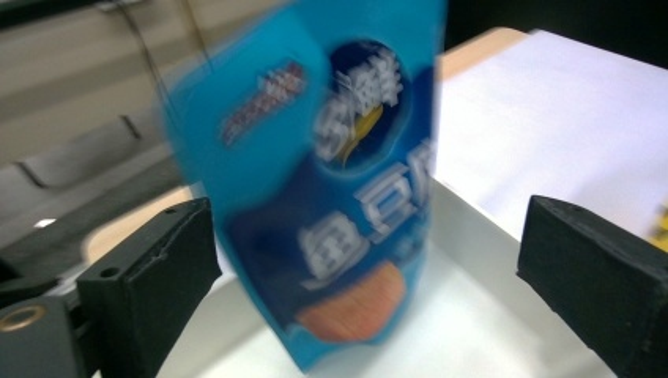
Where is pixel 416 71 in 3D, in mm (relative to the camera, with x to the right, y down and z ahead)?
(45, -62, 180)

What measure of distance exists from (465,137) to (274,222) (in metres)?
0.360

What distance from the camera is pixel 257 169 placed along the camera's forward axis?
0.420ft

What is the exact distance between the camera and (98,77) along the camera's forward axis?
1.140 metres

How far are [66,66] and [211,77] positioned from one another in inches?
51.45

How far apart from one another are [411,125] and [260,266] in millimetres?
112

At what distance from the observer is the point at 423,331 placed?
0.288 meters

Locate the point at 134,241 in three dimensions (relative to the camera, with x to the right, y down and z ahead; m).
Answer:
(-0.042, 0.011, 0.071)

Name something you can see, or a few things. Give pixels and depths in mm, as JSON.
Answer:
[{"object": "pouch", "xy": [330, 181], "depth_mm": 166}]

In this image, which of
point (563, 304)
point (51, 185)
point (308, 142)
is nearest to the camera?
point (563, 304)

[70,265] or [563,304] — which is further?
[70,265]

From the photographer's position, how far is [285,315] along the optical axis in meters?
0.193

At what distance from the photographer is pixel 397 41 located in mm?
164

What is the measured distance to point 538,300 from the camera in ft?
0.841

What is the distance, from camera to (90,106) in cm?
117.1

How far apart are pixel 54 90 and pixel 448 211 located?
1302 mm

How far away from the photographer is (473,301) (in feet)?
0.984

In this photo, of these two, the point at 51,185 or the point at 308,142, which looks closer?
the point at 308,142
